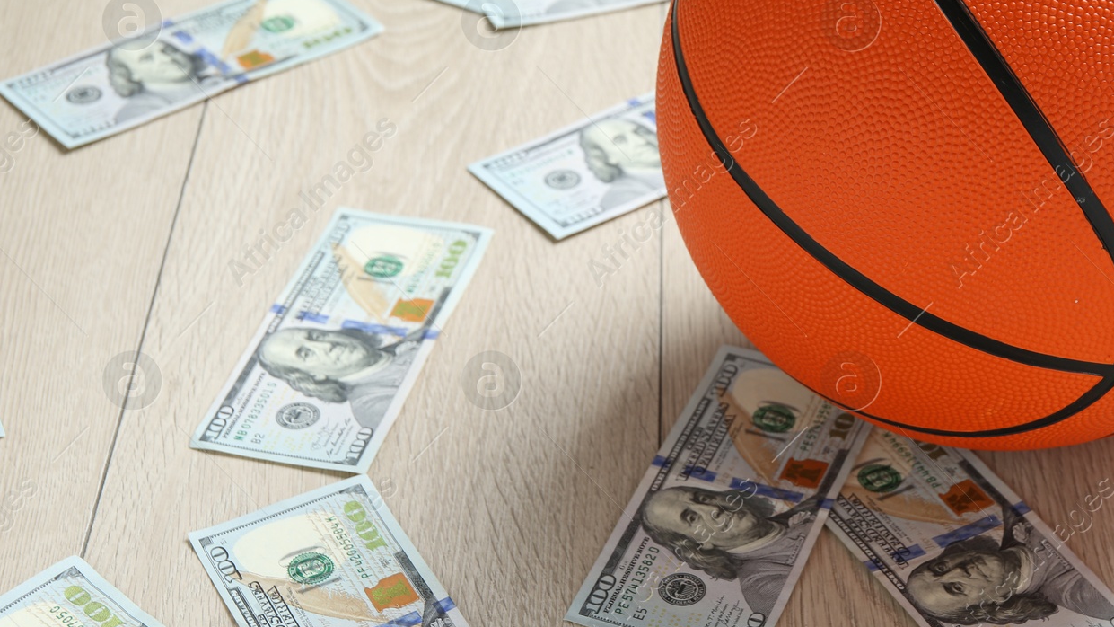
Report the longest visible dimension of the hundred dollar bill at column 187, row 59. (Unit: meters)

0.163 m end to end.

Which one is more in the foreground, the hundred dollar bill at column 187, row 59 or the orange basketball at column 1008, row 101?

Pretty sure it's the orange basketball.

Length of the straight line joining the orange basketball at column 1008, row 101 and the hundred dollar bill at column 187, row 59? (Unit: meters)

0.442 m

